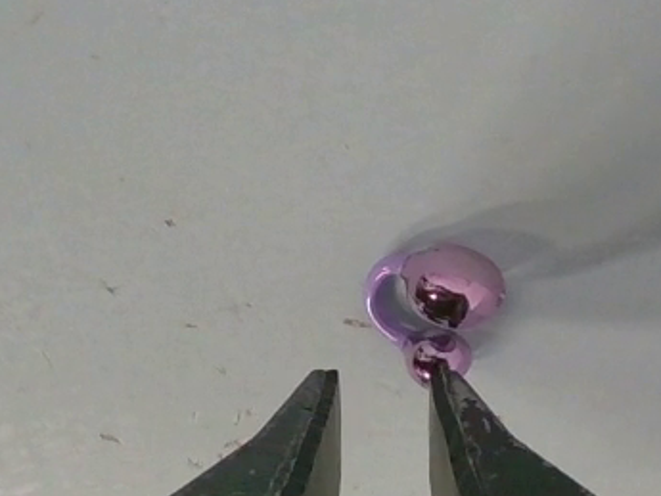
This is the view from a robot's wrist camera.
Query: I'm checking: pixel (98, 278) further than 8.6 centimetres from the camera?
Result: Yes
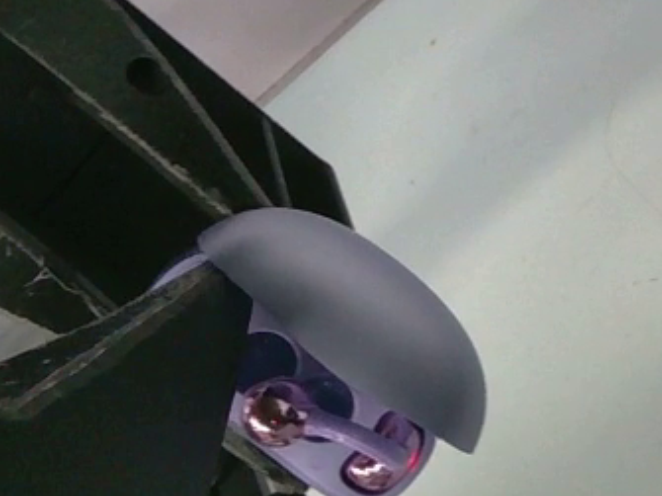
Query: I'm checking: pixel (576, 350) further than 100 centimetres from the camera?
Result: No
